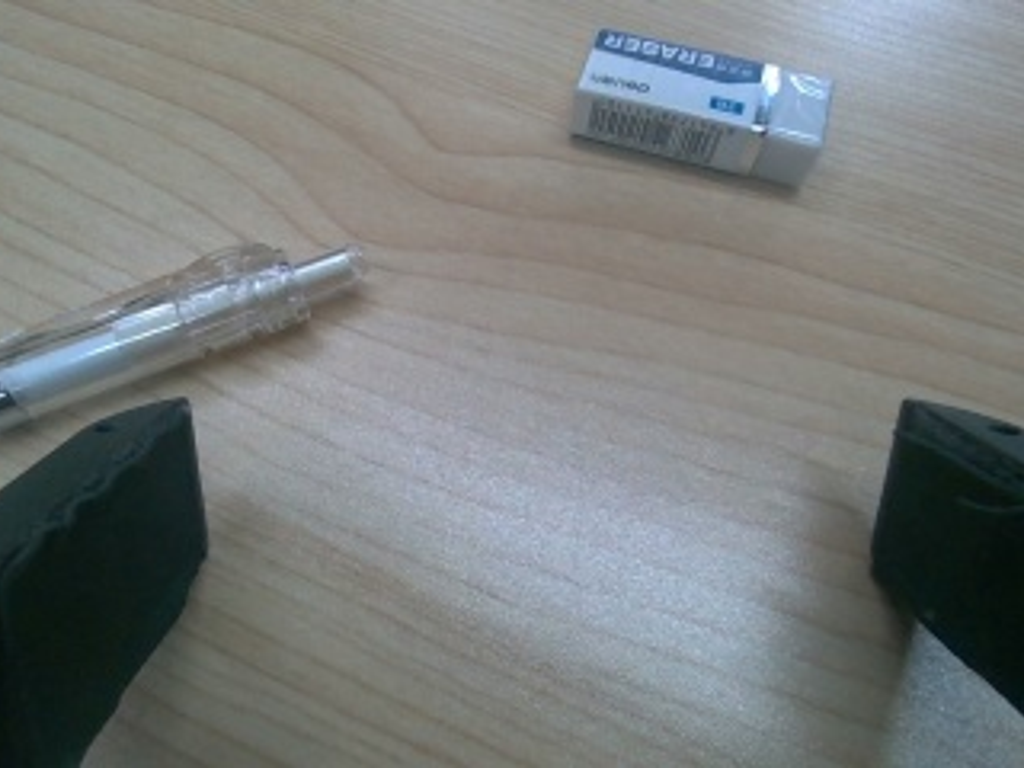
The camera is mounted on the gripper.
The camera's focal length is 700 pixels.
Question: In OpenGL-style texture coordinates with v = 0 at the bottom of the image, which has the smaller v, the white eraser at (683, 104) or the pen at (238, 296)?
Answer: The pen

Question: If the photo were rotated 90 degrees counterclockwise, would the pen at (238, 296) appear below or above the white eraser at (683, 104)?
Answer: Below

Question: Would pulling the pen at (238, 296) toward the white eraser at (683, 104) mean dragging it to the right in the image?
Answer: Yes

